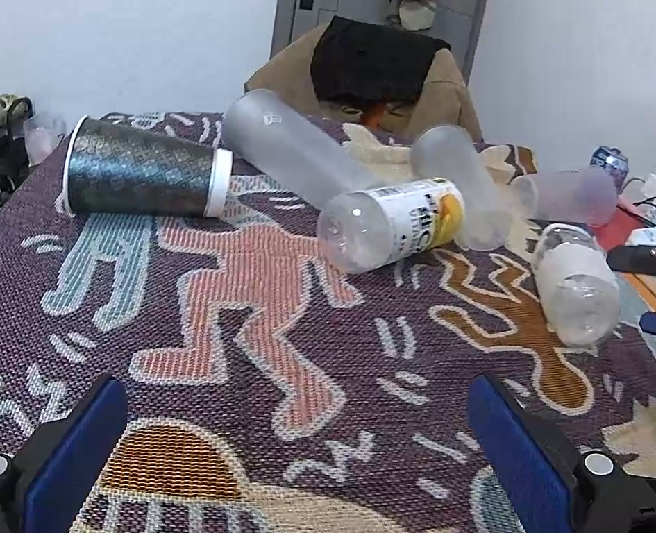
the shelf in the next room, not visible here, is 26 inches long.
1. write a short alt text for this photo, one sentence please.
cups and bottles lie scattered on a colorful woven cloth in front of a robot gripper.
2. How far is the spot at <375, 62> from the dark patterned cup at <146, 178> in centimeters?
About 80.1 centimetres
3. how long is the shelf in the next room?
26 inches
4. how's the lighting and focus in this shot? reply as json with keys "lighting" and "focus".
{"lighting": "bright indoor light", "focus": "a bit soft"}
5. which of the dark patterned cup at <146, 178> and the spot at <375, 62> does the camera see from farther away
The spot at <375, 62>
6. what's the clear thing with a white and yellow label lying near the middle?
a plastic bottle
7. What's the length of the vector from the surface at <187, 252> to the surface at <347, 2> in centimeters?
About 157.5 centimetres
